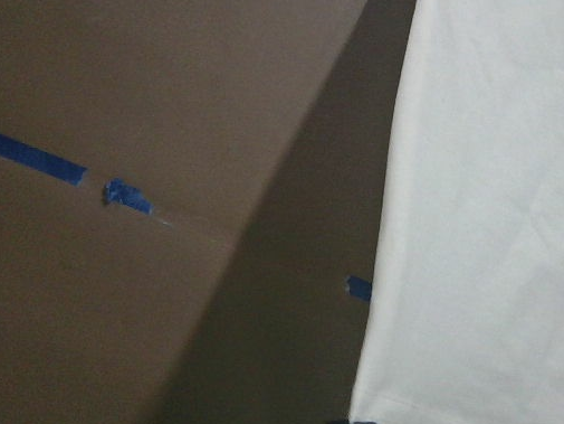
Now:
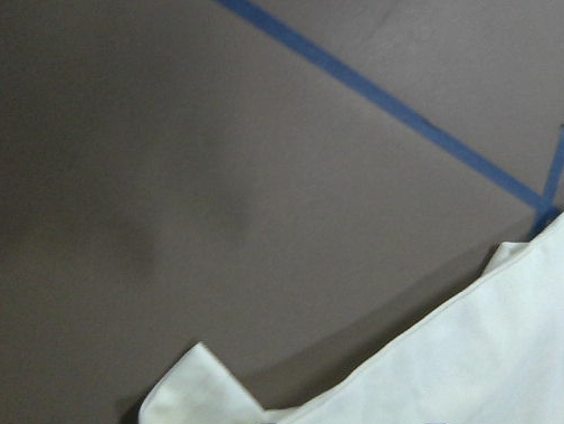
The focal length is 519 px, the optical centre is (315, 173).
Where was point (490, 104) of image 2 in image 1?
out of view
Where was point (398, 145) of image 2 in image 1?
out of view
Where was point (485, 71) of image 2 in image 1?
out of view
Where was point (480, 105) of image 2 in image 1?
out of view
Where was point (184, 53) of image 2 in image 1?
out of view
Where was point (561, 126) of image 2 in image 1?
out of view
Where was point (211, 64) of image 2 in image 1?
out of view
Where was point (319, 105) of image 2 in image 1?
out of view
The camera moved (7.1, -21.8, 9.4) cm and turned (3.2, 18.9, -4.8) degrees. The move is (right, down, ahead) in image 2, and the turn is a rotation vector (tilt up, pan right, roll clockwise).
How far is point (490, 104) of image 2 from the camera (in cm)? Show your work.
Match in image 1: out of view, so can't triangulate
Depth ≈ 30.2 cm
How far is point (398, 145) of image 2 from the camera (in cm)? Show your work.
Match in image 1: out of view, so can't triangulate
Depth ≈ 27.2 cm
